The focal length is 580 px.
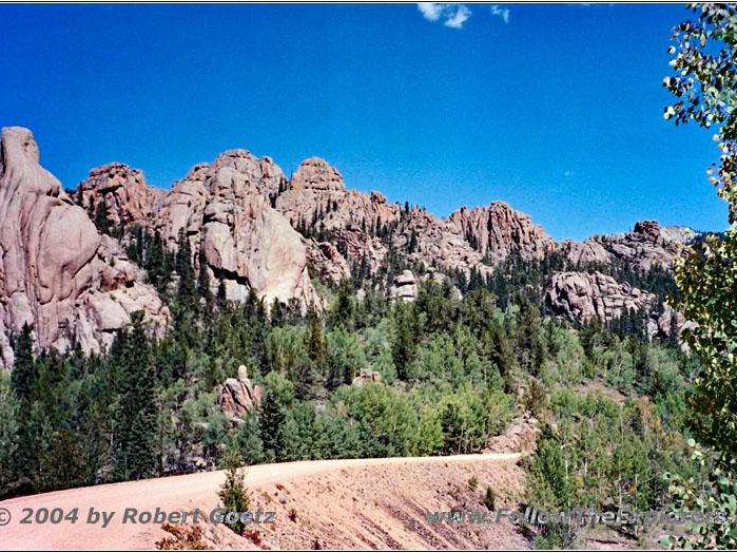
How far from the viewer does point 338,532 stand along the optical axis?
58.8ft

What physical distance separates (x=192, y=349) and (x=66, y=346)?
1925 centimetres

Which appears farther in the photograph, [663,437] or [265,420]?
[663,437]

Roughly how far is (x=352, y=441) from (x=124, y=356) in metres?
40.3

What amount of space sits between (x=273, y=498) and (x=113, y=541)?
23.7 ft

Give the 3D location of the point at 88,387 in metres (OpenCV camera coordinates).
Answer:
(-28.20, 11.21, 59.95)

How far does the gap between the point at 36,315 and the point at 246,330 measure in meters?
27.2

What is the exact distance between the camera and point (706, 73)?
4.85m

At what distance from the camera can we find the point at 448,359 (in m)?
68.5

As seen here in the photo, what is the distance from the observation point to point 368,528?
65.0ft

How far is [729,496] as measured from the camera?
412 cm

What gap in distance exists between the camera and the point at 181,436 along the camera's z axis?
4747 centimetres

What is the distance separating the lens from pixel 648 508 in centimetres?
3338

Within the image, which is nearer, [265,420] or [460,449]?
[265,420]

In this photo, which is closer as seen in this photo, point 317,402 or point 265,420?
point 265,420

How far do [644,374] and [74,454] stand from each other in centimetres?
6916

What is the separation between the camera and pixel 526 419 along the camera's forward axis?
183 ft

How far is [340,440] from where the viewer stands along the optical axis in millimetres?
38088

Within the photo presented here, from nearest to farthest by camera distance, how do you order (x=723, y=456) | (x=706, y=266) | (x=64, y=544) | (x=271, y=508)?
(x=723, y=456) < (x=706, y=266) < (x=64, y=544) < (x=271, y=508)

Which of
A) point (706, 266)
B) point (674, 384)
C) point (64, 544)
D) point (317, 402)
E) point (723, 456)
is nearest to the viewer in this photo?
point (723, 456)

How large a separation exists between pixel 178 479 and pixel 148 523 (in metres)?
8.48

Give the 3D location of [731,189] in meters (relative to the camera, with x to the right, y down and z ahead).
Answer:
(3.56, -0.85, 5.62)

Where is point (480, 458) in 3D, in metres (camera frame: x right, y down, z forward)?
(7.41, 12.05, 38.48)
